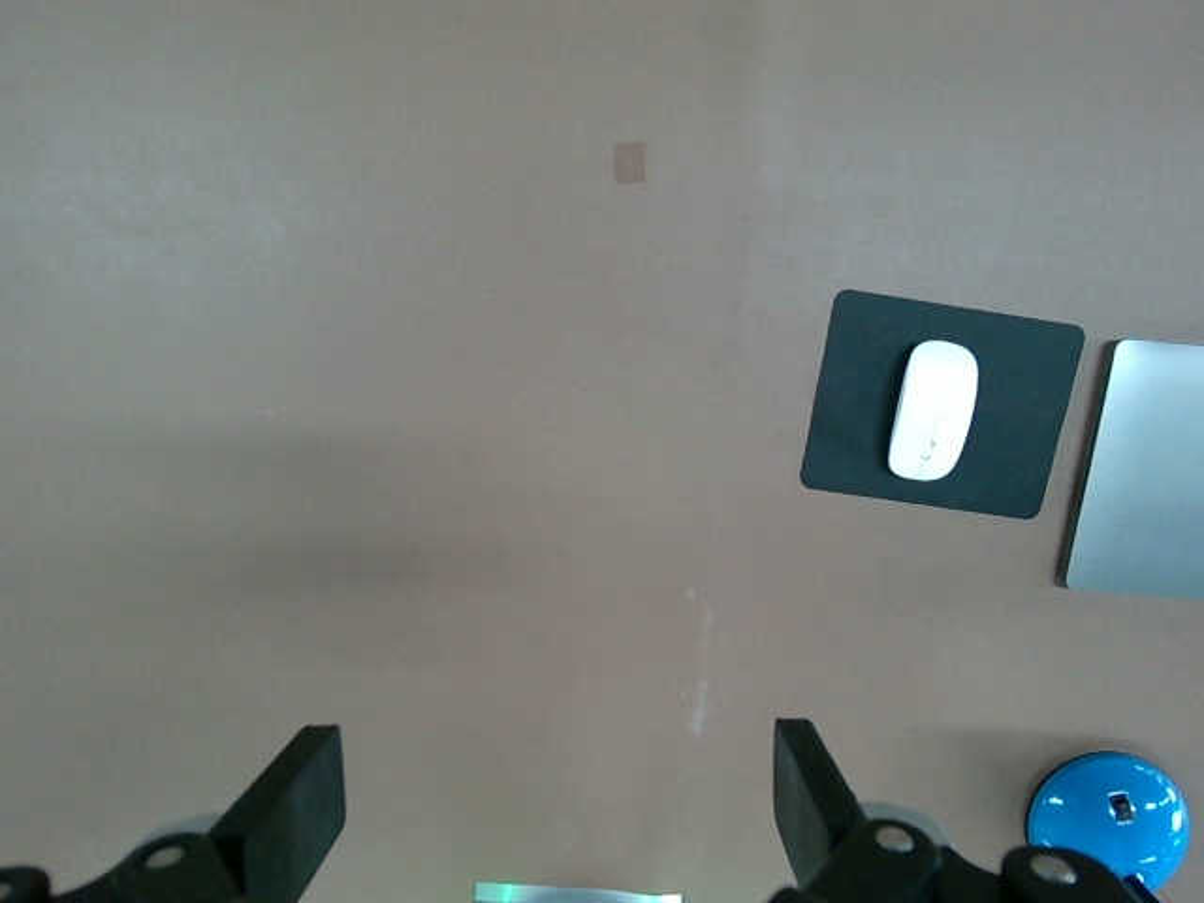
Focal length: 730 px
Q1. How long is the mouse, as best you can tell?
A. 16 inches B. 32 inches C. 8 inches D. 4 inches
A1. D

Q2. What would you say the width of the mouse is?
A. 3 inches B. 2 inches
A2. B

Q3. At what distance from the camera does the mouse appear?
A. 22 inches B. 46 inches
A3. A

